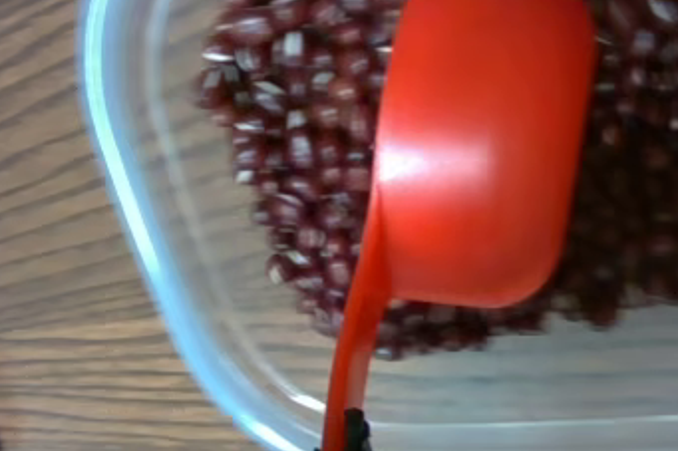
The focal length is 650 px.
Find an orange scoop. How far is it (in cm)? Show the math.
Location: (490, 74)
Edge pixels: (370, 208), (561, 244)
Size in the image = √((561 − 370)² + (244 − 208)²) = 194 px
Actual size ≈ 3.0 cm
Distance from the camera = focal length × actual size / size in the image = 650 × 3.0 / 194 = 10.1 cm
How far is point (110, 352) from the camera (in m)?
0.241
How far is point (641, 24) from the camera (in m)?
0.113
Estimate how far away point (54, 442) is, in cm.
27.4
